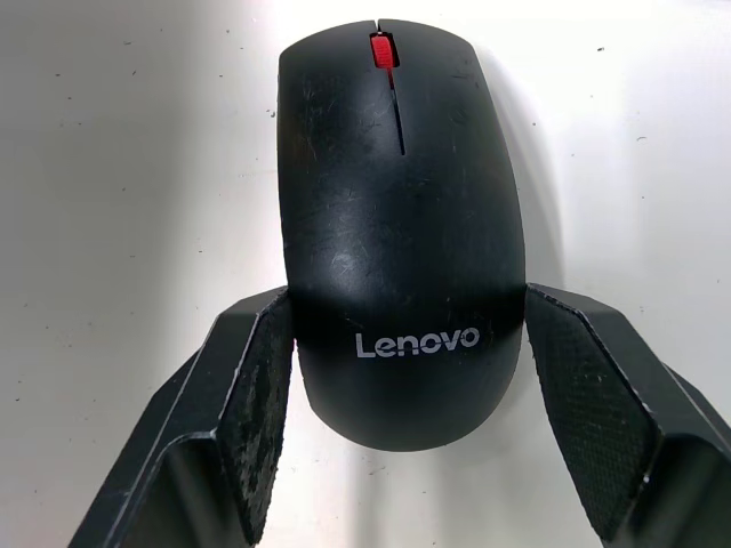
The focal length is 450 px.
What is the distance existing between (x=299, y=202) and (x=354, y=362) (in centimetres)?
3.9

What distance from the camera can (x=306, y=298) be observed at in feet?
0.324

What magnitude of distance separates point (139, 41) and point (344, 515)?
154 mm

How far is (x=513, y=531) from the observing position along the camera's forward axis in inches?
4.41

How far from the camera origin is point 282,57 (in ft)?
0.403

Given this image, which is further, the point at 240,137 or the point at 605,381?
the point at 240,137

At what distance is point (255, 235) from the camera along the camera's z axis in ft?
0.424

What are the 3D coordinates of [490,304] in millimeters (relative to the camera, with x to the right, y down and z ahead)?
(27, 8, 97)

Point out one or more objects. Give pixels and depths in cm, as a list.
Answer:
- mouse cover (398,217): 9.7 cm

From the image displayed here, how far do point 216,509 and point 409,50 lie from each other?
107 millimetres

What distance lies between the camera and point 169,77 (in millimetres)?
139

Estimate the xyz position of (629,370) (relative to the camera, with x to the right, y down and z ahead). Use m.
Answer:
(0.038, 0.015, 0.064)

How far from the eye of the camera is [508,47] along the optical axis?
14.4 centimetres

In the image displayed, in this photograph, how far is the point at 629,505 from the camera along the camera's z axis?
63mm

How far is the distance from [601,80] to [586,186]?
0.037 metres

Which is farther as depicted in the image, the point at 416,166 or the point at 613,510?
the point at 416,166

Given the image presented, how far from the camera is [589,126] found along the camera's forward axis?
139 mm

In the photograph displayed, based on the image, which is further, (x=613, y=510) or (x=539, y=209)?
(x=539, y=209)
